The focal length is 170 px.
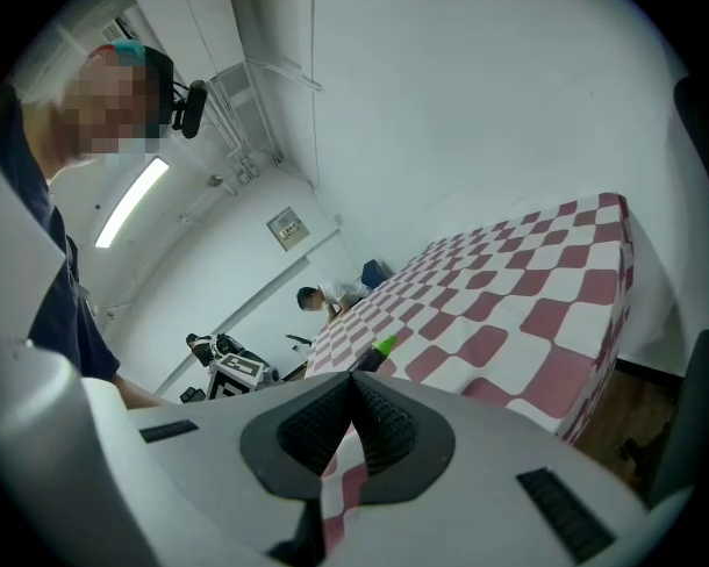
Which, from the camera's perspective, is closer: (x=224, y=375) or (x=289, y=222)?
(x=224, y=375)

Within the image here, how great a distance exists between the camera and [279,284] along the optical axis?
2640 mm

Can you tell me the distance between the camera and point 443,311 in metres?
0.41

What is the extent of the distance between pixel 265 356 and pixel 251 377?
303.5cm

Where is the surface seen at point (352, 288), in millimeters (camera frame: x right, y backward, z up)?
(-19, -1916, -57)

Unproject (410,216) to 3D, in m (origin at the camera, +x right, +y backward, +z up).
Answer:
(0.390, -1.143, 0.463)

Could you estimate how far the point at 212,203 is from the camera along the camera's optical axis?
88.87 inches

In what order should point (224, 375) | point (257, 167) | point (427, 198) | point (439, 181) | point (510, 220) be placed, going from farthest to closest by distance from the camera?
point (257, 167) → point (427, 198) → point (439, 181) → point (510, 220) → point (224, 375)

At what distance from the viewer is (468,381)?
21.5 cm

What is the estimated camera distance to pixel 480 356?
23.7cm

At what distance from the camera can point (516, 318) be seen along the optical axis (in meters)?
0.23

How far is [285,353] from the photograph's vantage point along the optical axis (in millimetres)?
2727

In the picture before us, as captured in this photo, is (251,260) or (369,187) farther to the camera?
(251,260)

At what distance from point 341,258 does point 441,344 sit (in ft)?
8.25

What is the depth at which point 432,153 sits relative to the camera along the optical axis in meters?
0.65

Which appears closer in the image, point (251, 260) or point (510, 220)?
point (510, 220)

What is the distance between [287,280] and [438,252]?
2.34 metres

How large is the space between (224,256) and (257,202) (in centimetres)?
100.0

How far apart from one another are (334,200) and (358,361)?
7.627 ft

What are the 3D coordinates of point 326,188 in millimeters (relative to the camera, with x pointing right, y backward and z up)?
(-371, -2121, 1239)

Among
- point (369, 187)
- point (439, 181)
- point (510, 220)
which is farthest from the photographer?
point (369, 187)

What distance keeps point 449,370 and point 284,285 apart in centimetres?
270.8

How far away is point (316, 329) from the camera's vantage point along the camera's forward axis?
2.79 m
